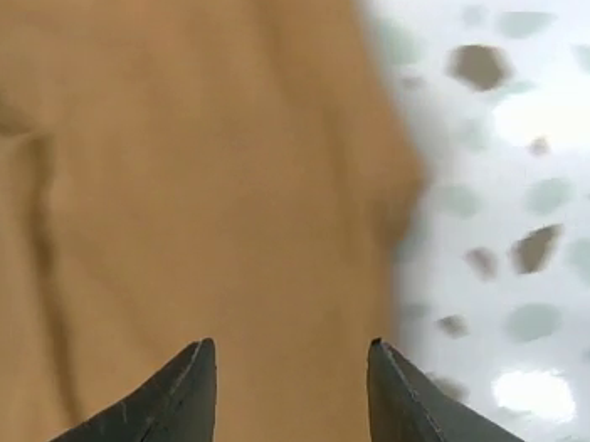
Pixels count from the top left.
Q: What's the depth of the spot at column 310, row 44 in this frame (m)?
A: roughly 0.272 m
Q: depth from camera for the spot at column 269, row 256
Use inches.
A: roughly 11.2 in
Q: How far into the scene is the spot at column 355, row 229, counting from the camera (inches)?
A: roughly 10.6 in
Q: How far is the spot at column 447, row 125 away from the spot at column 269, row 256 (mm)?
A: roughly 91 mm
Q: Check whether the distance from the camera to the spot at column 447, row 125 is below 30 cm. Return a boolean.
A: true
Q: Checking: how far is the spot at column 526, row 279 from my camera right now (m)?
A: roughly 0.246 m
